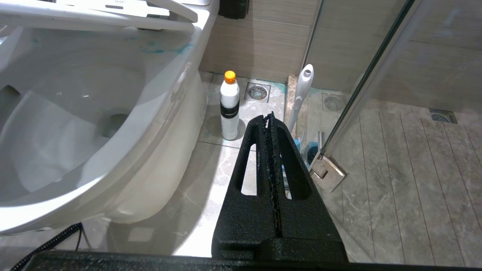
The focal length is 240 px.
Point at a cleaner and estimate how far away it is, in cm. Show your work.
Location: (229, 105)
Opposite edges: (220, 105), (239, 105)
Size in the image = 239 - 220 = 19 px
Physical size ≈ 5.9 cm
Depth = focal length × physical size / size in the image = 240 × 5.9 / 19 = 74.5 cm
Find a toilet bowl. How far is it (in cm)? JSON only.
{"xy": [93, 112], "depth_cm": 63.2}
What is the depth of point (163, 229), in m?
0.707
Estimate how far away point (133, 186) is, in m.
0.526
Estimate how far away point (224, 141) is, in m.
0.884
